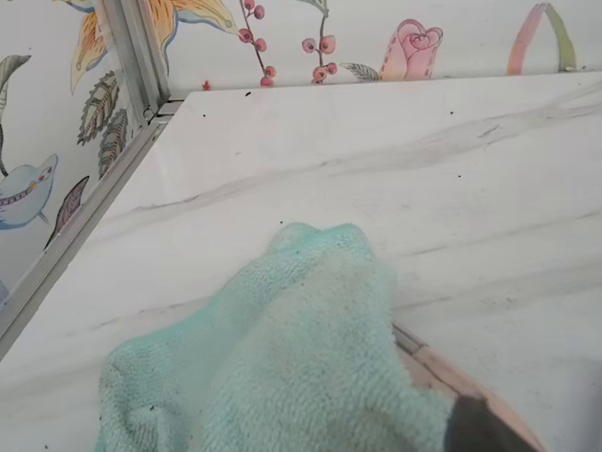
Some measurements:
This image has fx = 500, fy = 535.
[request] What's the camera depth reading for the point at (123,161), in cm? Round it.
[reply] 44 centimetres
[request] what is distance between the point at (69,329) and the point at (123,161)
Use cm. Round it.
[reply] 20 centimetres
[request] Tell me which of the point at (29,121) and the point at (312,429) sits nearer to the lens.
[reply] the point at (312,429)
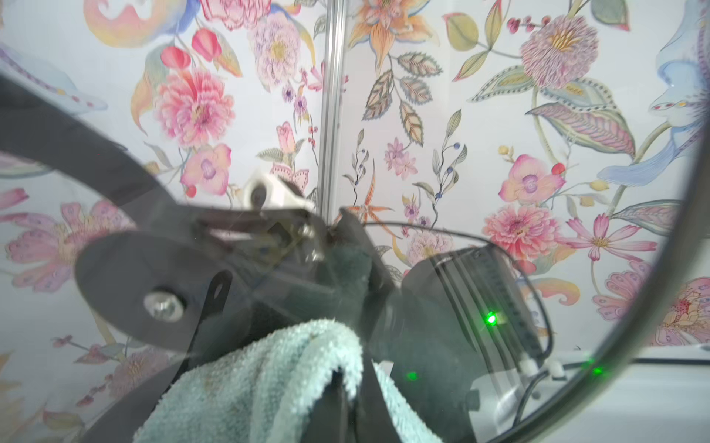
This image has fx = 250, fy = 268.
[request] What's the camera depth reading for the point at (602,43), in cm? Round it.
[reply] 37 centimetres
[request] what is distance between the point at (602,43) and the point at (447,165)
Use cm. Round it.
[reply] 27 centimetres
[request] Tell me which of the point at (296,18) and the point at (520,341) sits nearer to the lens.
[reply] the point at (520,341)
